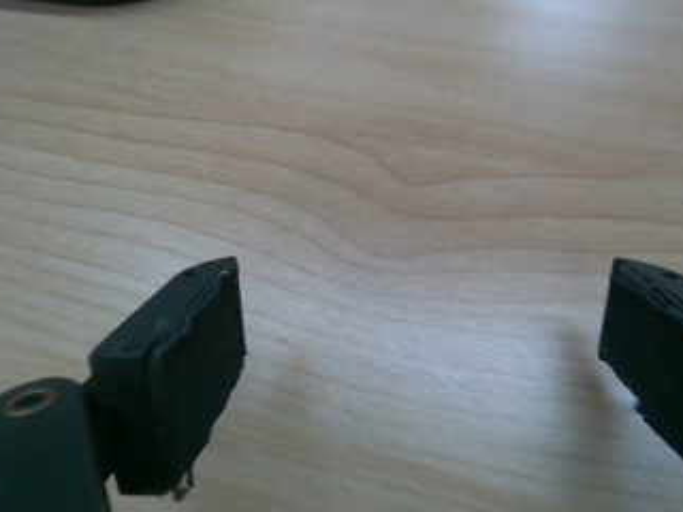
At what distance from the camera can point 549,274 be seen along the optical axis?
0.118 meters

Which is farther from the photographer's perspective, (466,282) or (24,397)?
(466,282)

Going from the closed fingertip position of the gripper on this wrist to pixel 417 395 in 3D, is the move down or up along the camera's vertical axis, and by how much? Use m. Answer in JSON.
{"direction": "down", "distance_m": 0.027}

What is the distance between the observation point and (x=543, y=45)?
156 mm

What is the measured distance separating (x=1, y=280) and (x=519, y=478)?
153 millimetres

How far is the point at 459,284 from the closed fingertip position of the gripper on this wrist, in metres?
0.016

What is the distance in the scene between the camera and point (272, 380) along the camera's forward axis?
4.64 inches

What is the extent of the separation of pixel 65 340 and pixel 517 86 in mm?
156

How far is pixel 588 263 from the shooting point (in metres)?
0.118

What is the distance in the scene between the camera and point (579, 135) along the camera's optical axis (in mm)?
137

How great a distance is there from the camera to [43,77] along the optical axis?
18.8cm

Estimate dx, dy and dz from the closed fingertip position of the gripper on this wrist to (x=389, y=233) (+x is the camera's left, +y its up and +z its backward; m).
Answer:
(0.005, 0.013, -0.020)

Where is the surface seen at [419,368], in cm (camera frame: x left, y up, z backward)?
(-1.9, -2.8, -11.3)

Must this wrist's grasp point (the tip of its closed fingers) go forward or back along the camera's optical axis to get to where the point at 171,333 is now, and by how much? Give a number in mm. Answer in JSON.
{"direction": "back", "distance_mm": 41}

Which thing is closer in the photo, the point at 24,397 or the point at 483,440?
the point at 24,397

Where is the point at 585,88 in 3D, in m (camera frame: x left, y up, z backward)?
(-0.080, 0.055, -0.144)

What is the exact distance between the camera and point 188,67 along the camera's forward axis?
178 millimetres

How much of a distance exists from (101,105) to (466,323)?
151 mm

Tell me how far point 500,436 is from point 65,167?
15.9 cm

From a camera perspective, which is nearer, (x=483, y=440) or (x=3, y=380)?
(x=483, y=440)

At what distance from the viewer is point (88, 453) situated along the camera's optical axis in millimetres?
54

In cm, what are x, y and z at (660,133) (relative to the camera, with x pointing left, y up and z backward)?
(-9.7, 3.7, -13.2)

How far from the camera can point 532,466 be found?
9.9cm

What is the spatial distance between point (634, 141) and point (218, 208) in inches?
5.04

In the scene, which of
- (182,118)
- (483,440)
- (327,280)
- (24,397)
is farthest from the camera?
(182,118)

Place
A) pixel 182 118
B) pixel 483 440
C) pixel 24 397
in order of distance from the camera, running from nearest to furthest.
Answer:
pixel 24 397 → pixel 483 440 → pixel 182 118
